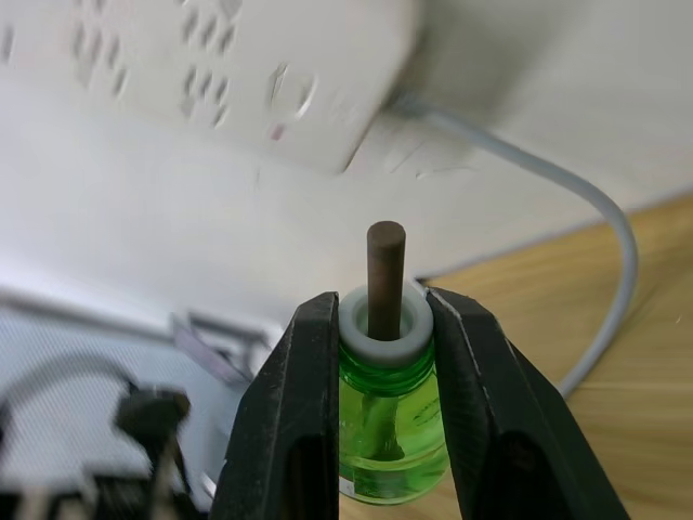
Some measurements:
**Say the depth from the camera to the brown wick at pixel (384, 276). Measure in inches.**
3.2in from the camera.

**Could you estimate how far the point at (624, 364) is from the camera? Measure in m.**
That's 0.224m.

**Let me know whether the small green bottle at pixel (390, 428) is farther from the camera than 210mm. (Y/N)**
N

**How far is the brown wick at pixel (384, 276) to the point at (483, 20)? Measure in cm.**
Close to 13.6cm.

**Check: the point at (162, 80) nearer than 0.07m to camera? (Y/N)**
N

